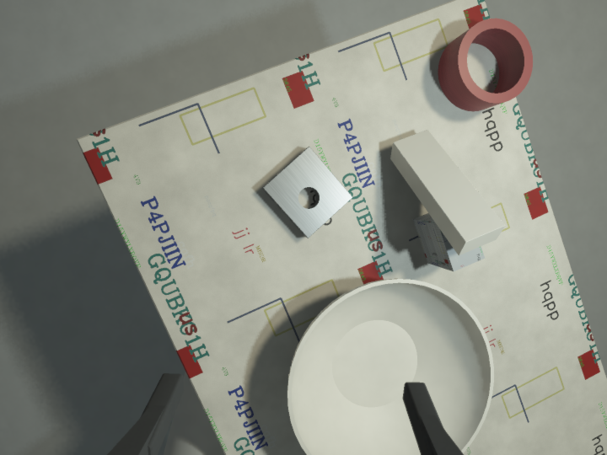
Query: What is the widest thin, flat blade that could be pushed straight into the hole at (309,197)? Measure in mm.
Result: around 26 millimeters
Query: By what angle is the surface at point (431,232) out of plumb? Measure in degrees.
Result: around 0 degrees
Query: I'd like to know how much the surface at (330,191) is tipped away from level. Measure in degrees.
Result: around 0 degrees
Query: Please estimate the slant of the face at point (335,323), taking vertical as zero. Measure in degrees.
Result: around 54 degrees
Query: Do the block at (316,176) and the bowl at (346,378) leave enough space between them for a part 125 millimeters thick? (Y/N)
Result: N
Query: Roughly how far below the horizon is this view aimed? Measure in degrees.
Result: around 79 degrees
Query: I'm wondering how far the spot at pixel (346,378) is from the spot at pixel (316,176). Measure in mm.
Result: around 263 millimeters
